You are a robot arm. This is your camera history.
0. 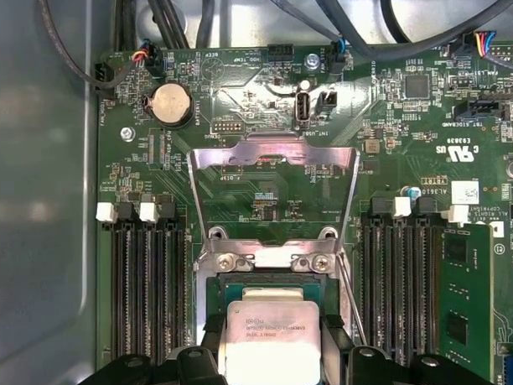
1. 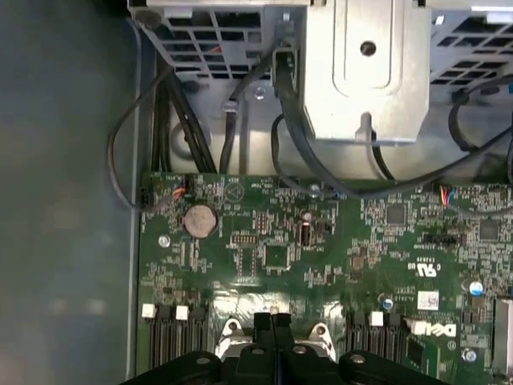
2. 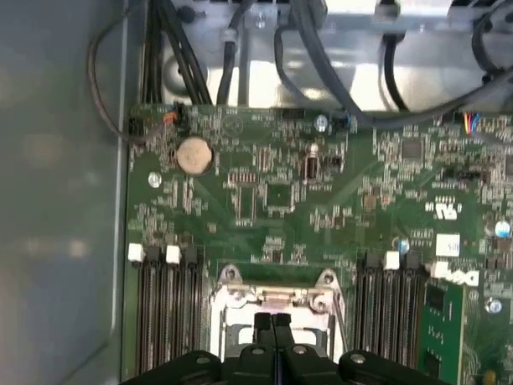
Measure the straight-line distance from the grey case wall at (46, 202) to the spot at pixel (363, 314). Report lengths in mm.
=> 166 mm
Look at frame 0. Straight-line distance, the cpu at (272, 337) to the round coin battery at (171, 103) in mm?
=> 121 mm
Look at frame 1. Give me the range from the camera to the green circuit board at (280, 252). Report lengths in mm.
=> 211 mm
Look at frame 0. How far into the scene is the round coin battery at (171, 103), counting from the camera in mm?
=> 165 mm
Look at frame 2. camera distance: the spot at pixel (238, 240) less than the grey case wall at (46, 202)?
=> no
